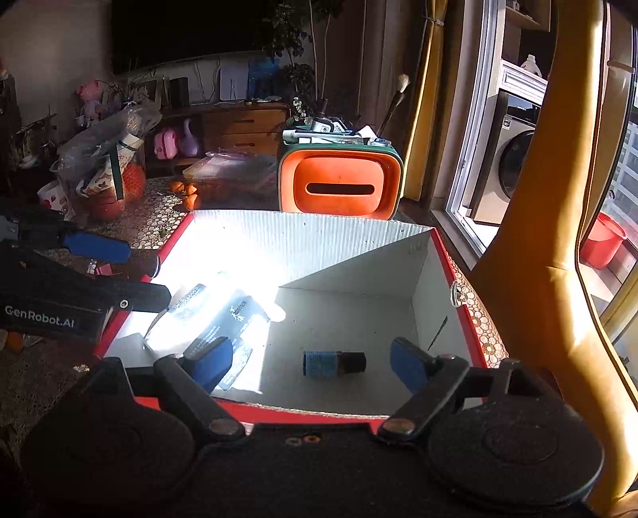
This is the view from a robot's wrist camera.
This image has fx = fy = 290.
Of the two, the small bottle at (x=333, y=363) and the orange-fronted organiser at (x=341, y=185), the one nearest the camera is the small bottle.
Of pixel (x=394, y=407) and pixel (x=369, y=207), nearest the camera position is pixel (x=394, y=407).
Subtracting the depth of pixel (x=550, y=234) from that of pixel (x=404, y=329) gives -5.8 cm.
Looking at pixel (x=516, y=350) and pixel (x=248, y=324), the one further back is pixel (x=516, y=350).
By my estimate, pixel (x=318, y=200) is 43.3 cm from the camera.
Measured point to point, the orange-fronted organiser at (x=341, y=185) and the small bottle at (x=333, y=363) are 26.5 cm apart.
